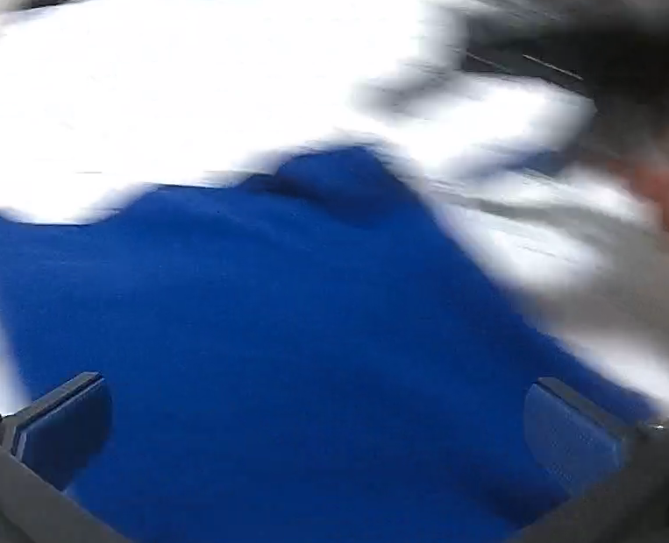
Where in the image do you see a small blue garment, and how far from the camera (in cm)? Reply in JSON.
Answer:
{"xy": [275, 314], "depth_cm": 27.8}

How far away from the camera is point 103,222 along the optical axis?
0.349m

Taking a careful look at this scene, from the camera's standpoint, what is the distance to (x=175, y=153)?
430 mm

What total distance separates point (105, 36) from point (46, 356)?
0.523m

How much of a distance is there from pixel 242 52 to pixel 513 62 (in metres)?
0.402

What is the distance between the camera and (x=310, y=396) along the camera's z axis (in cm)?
24.1

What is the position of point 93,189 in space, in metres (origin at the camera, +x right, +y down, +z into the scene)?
(-0.152, -0.050, 0.390)

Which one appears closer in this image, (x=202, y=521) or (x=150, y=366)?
(x=202, y=521)

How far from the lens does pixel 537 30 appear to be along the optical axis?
24.8 cm

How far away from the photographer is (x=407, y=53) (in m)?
0.613

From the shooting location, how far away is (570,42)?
0.818 feet

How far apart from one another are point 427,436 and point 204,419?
0.262 feet

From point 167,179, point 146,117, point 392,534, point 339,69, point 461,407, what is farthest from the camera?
point 339,69

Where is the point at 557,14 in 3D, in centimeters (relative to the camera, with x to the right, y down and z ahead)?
(9.2, -10.4, 24.3)

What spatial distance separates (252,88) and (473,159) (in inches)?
7.98

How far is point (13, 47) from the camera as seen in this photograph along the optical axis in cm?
63.9

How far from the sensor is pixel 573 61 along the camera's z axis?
257 millimetres

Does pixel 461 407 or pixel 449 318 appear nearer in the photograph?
pixel 461 407

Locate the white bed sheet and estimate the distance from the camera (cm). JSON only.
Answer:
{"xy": [61, 134], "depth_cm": 45.7}
